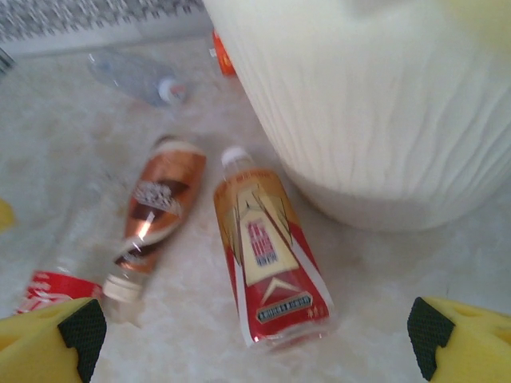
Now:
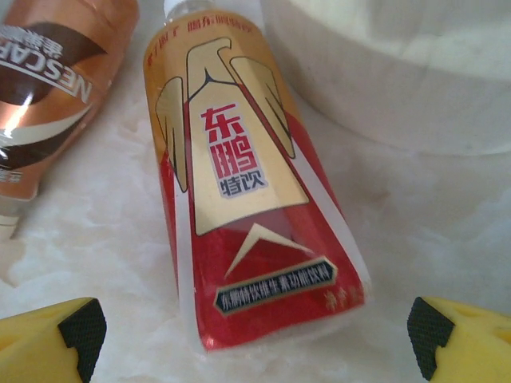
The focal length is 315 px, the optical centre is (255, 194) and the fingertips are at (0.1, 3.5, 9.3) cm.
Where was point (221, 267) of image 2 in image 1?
[259, 300]
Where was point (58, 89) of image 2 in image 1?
[168, 212]
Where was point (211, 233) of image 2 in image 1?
[253, 284]
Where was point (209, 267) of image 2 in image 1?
[253, 300]
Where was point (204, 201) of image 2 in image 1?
[250, 269]
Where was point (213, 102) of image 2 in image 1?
[251, 219]
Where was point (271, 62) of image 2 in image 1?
[281, 193]
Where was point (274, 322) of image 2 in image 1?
[284, 325]
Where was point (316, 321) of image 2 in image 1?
[304, 324]
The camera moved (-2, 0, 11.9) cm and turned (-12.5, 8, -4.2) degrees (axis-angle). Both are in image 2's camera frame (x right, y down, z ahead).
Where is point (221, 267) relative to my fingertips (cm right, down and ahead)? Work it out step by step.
In image 1: (259, 300)
Lens distortion: small
Corrected for the turn = (259, 300) rotated by (12.5, -8, 4.2) degrees = (210, 227)
Disparity in y = 227 - 267 = -40 px
Pixels from centre = 227 - 194 = 33 px
Depth = (focal length * move down - pixels from centre * move ahead) / disparity = (315 * 0 - 33 * 11.9) / (-40) = (0 - 392.7) / (-40) = -392.7 / (-40) = 9.8 cm
Right of the camera = (x - centre x) * depth / focal length = (221 - 255) * 9.8 / 315 = -1.1 cm
Down from the camera = (y - centre y) * depth / focal length = (267 - 194) * 9.8 / 315 = 2.3 cm
Offset = (right, down, depth) - fingertips = (-1.1, 2.3, 9.8) - (0.1, 3.5, 9.3) = (-1.2, -1.2, 0.5) cm
Would closing now pinch that exact spot? maybe
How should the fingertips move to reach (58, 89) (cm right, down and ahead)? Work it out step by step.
In image 1: (168, 212)
Lens distortion: small
Corrected for the turn = (168, 212) rotated by (12.5, -8, 4.2) degrees = (118, 133)
Disparity in x = 118 - 58 = 60 px
Pixels from centre = 118 - 255 = -137 px
Depth = (focal length * move right - pixels from centre * move ahead) / disparity = (315 * (-2) - (-137) * 11.9) / 60 = (-630 - (-1630.3)) / 60 = 1000.3 / 60 = 16.7 cm
Right of the camera ~ -10.6 cm
Down from the camera ~ -5.7 cm
Offset = (right, down, depth) - fingertips = (-10.6, -5.7, 16.7) - (0.1, 3.5, 9.3) = (-10.7, -9.2, 7.4) cm
Would closing now pinch that exact spot? no
